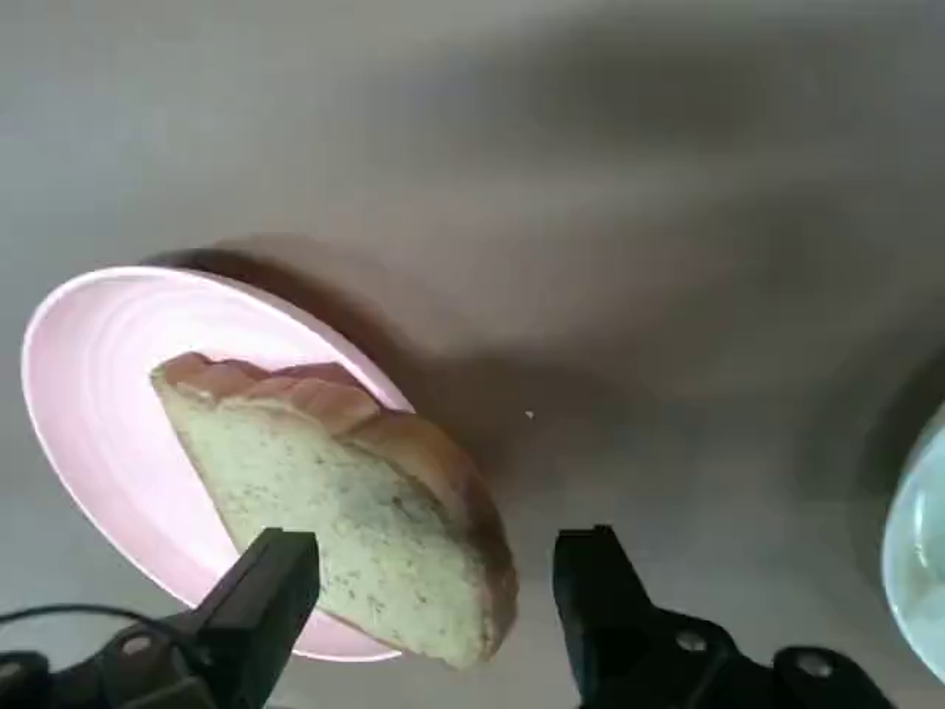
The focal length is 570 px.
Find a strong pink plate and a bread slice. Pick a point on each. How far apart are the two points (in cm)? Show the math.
Strong pink plate: pixel (110, 324), depth ≈ 22.2 cm
Bread slice: pixel (293, 449), depth ≈ 18.8 cm
Offset in the image plane ≈ 9.4 cm
Depth offset = 22.2 - 18.8 = 3.4 cm
Distance = sqrt(offset in the image plane^2 + depth offset^2) = sqrt(9.4^2 + 3.4^2) = 10.0 cm
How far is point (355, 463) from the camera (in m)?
0.172
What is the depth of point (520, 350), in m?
0.189
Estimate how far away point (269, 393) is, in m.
0.191
